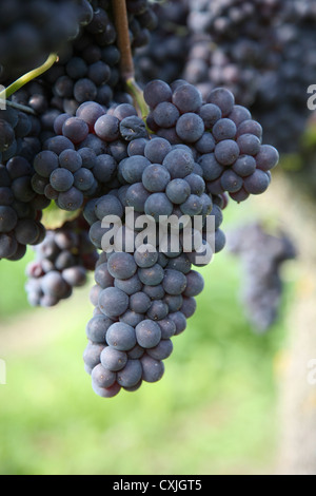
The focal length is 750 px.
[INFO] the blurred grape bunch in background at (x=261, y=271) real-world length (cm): 14
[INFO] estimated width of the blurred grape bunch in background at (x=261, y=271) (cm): 7
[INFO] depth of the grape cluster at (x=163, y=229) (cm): 36
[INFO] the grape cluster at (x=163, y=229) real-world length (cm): 15
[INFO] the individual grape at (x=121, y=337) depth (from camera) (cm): 35
